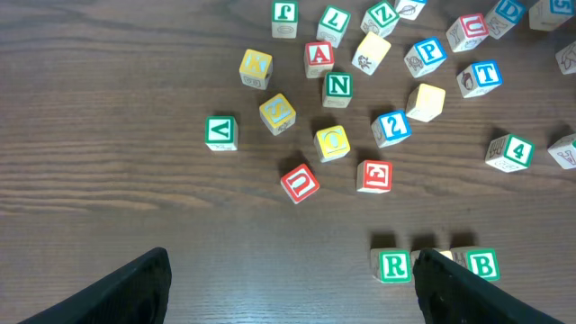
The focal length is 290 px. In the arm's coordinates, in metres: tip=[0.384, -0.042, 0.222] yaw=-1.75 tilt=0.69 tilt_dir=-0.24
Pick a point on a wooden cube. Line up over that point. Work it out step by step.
Wooden cube: at (276, 111)
Going straight down, the gripper lands at: (278, 242)
Gap right in the image ≈ -0.004 m
Gap up in the image ≈ 0.136 m
Image right, in the arm's axes = (cos(yaw), sin(yaw)) = (cos(-1.75), sin(-1.75)) = (-0.178, -0.984)
Image up, in the arm's axes = (-sin(yaw), cos(yaw)) = (0.984, -0.178)
Move = gap right × image right + gap up × image up = -0.004 × (-0.178, -0.984) + 0.136 × (0.984, -0.178) = (0.135, -0.020) m
Target = tip + move = (0.384, -0.042) + (0.135, -0.020) = (0.519, -0.062) m
Distance to move = √(0.135² + (-0.020)²) = 0.136 m
Lined up before the move (within 0.02 m)? 0.136 ≥ 0.02, so no
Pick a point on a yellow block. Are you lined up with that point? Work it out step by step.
Yellow block: at (256, 59)
Going straight down, the gripper lands at: (278, 242)
Gap right in the image ≈ -0.028 m
Gap up in the image ≈ 0.197 m
Image right, in the arm's axes = (cos(yaw), sin(yaw)) = (cos(-1.75), sin(-1.75)) = (-0.178, -0.984)
Image up, in the arm's axes = (-sin(yaw), cos(yaw)) = (0.984, -0.178)
Move = gap right × image right + gap up × image up = -0.028 × (-0.178, -0.984) + 0.197 × (0.984, -0.178) = (0.199, -0.008) m
Target = tip + move = (0.384, -0.042) + (0.199, -0.008) = (0.583, -0.050) m
Distance to move = √(0.199² + (-0.008)²) = 0.199 m
Lined up (within 0.02 m)? 0.199 ≥ 0.02, so no
